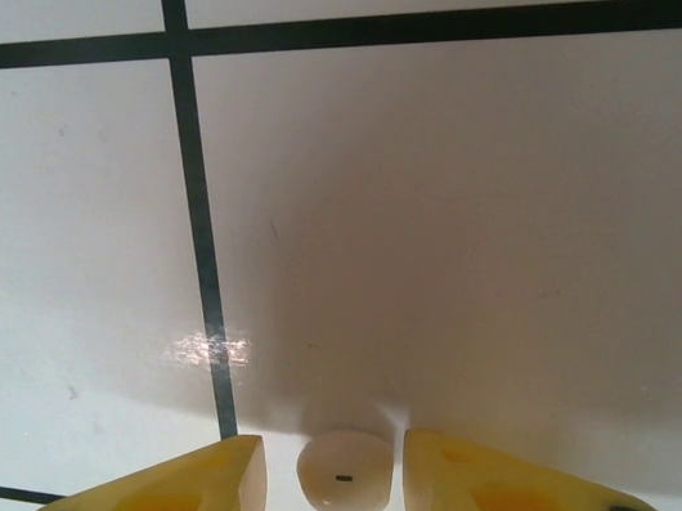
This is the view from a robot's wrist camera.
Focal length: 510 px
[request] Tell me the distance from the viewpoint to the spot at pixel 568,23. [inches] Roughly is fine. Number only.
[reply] 3
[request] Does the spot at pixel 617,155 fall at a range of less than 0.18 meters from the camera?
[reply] Yes
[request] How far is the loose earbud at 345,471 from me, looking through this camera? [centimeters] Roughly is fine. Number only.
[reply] 9
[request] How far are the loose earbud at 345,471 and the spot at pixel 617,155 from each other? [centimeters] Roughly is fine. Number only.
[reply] 7
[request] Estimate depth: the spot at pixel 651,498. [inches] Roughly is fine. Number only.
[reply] 4
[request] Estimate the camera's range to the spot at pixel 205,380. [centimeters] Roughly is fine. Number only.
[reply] 10
